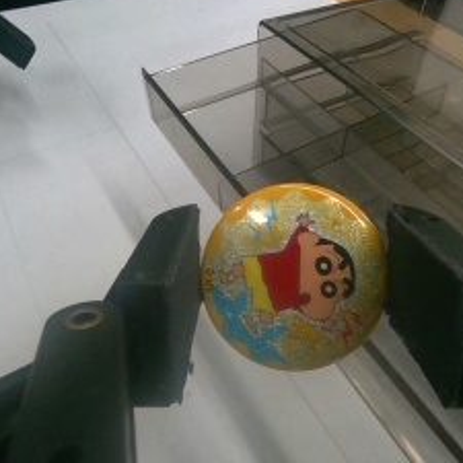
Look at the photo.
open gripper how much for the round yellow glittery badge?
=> 3.6 cm or so.
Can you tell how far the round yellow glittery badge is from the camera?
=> Maybe 8.5 cm.
